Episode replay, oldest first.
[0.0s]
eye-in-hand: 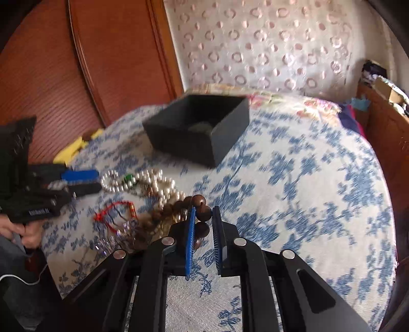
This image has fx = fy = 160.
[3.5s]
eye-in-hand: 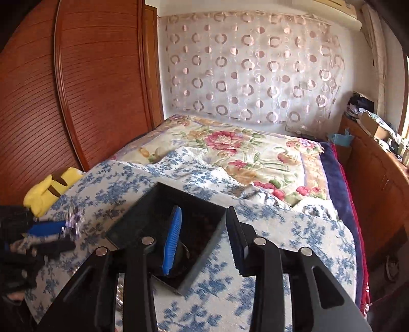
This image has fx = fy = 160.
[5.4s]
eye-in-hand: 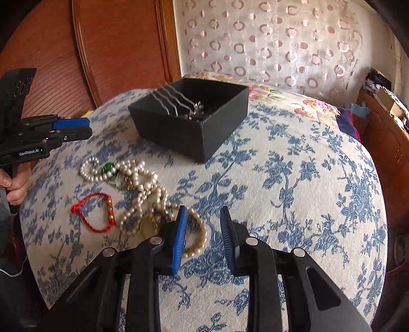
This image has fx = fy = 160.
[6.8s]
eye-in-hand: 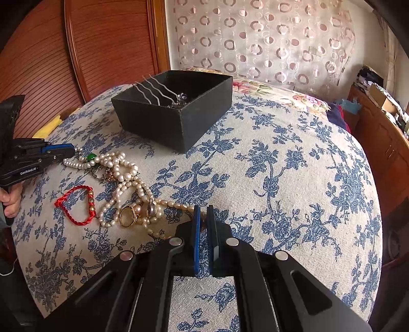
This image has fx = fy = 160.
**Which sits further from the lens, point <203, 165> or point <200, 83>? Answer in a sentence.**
Point <200, 83> is more distant.

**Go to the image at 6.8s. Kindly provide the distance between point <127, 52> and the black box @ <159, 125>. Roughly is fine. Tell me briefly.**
Best guess: 1.13 m.

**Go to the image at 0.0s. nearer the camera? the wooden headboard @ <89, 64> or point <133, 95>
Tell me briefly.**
Closer: the wooden headboard @ <89, 64>

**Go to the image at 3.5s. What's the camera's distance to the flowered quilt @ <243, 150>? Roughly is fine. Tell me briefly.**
Looks like 0.99 m.

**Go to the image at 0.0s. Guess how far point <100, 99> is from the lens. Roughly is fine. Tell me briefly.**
0.74 m from the camera.

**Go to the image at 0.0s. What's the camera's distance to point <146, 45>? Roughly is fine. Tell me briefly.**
Maybe 0.87 m.

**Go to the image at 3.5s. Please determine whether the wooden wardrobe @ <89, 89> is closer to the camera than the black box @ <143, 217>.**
no

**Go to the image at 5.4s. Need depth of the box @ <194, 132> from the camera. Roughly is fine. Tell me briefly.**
Close to 0.15 m.

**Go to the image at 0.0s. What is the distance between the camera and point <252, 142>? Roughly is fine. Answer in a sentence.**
The depth is 0.23 m.

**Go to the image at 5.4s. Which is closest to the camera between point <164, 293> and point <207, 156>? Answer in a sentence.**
The closer one is point <164, 293>.

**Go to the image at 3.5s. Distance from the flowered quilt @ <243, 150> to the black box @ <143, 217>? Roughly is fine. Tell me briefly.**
Roughly 0.87 m in a straight line.

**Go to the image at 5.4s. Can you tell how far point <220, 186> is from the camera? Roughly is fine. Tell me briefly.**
Estimated at 0.16 m.

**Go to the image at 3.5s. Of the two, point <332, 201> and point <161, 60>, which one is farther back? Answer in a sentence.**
My answer is point <161, 60>.

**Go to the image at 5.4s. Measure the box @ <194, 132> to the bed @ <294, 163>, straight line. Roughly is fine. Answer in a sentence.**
That's roughly 0.13 m.

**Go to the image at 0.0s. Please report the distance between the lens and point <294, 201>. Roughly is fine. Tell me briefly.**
Maybe 0.15 m.

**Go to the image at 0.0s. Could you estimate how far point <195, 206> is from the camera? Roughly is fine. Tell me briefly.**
Estimated at 0.13 m.

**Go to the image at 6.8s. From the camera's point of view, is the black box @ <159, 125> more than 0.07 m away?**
yes

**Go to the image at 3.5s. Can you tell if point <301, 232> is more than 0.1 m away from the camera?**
yes

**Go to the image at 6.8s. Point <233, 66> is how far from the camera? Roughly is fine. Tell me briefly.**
Approximately 1.67 m.

